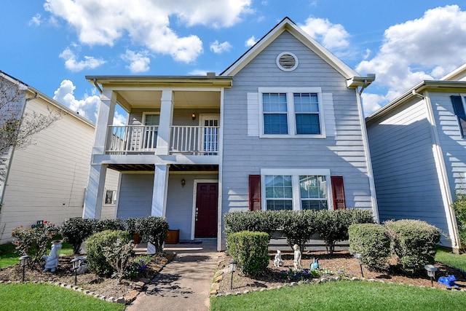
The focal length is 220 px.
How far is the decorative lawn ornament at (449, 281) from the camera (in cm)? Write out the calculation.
Edges: (437, 281), (456, 280)
Actual size ≈ 34.8 cm
Apparent size = √((456 - 437)² + (281 - 280)²) = 19 px
Distance from the camera = focal length · actual size / apparent size = 220 · 34.8 / 19 = 402.9 cm
